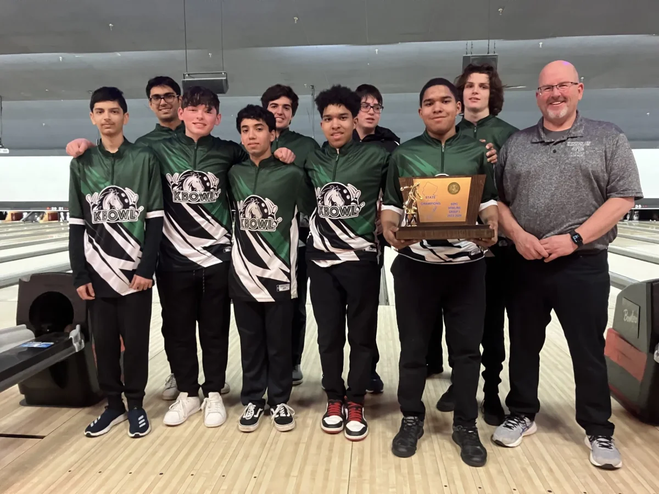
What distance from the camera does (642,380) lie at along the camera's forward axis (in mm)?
1962

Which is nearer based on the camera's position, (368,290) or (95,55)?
(368,290)

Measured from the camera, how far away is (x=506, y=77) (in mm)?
7383

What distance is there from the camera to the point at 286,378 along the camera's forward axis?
6.55ft

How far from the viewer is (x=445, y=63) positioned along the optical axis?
6.82 metres

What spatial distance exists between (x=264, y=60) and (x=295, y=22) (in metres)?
1.53

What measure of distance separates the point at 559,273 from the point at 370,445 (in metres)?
0.96

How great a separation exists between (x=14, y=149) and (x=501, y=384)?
647 inches

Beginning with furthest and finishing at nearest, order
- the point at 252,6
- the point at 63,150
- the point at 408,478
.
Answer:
the point at 63,150 > the point at 252,6 > the point at 408,478

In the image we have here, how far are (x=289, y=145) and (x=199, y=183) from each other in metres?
0.51

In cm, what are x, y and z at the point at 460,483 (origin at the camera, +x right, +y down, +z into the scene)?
(44, 79, 156)

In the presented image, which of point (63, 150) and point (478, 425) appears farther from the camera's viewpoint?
point (63, 150)

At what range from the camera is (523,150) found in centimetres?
175

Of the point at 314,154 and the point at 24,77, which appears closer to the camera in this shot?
the point at 314,154

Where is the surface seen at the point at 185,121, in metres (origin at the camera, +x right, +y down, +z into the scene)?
(-0.60, -0.53, 1.96)

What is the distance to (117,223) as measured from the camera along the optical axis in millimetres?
1855

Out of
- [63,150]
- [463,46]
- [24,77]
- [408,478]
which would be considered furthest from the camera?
[63,150]

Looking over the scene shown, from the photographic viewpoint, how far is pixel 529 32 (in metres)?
5.55

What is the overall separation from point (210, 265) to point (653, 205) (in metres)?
15.4

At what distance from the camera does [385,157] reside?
184 centimetres

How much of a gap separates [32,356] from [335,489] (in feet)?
4.18

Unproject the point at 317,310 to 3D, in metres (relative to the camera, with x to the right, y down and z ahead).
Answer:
(-0.05, 0.26, 1.91)

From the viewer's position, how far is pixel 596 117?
423 inches
